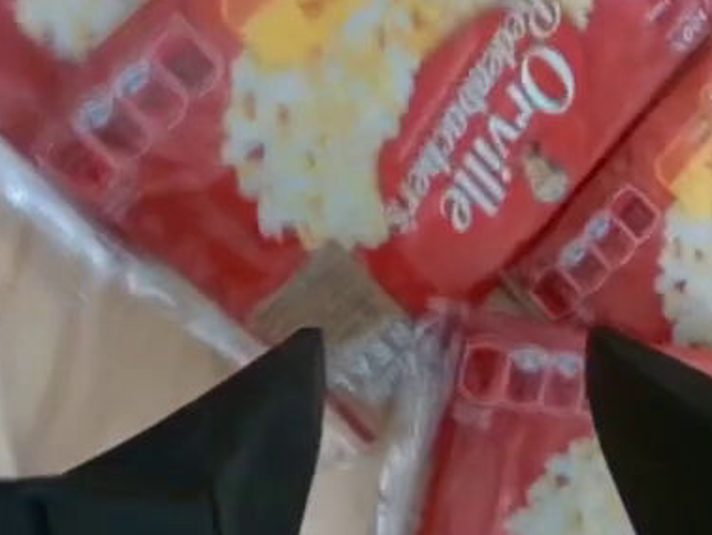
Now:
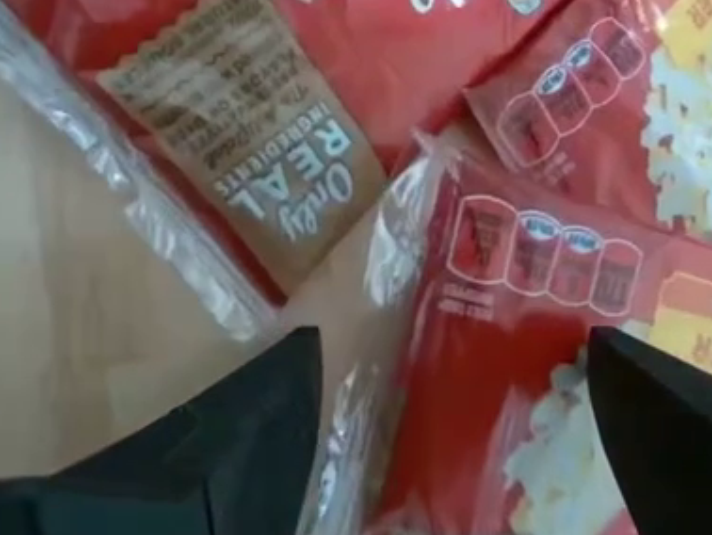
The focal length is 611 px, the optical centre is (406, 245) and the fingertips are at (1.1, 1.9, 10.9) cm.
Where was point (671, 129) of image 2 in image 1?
[685, 273]
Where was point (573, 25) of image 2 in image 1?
[593, 200]
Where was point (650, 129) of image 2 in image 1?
[664, 277]
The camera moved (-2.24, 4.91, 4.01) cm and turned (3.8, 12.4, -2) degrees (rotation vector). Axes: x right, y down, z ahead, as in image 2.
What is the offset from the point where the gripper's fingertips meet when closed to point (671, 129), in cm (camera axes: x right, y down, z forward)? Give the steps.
Match in image 1: (685, 273)
Lens distortion: small
With the camera's turn undone = (685, 273) rotated by (-3.8, -12.4, 2) degrees = (537, 317)
Disparity in y = 317 - 129 = 188 px
Pixels from centre = 317 - 245 = 72 px
Depth = (focal length * move down - pixels from centre * move ahead) / disparity = (611 * 4.91 - 72 * 4.01) / 188 = (3000.01 - 288.72) / 188 = 2711.29 / 188 = 14.4 cm
Right of the camera = (x - centre x) * depth / focal length = (671 - 406) * 14.4 / 611 = 6.2 cm
Down from the camera = (y - centre y) * depth / focal length = (129 - 245) * 14.4 / 611 = -2.7 cm
From the fingertips = (right, down, depth) - fingertips = (6.2, -2.7, 14.4) - (1.1, 1.9, 10.9) = (5.1, -4.6, 3.5) cm
Would the fingertips close on that exact spot? no
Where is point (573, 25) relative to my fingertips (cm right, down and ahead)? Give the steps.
Match in image 1: (593, 200)
Lens distortion: small
With the camera's turn undone = (593, 200) rotated by (-3.8, -12.4, 2) degrees = (456, 246)
Disparity in y = 246 - 25 = 221 px
Pixels from centre = 246 - 245 = 1 px
Depth = (focal length * move down - pixels from centre * move ahead) / disparity = (611 * 4.91 - 1 * 4.01) / 221 = (3000.01 - 4.01) / 221 = 2996 / 221 = 13.6 cm
Right of the camera = (x - centre x) * depth / focal length = (573 - 406) * 13.6 / 611 = 3.7 cm
Down from the camera = (y - centre y) * depth / focal length = (25 - 245) * 13.6 / 611 = -4.9 cm
From the fingertips = (right, down, depth) - fingertips = (3.7, -4.9, 13.6) - (1.1, 1.9, 10.9) = (2.6, -6.8, 2.7) cm
Would the fingertips close on that exact spot? no
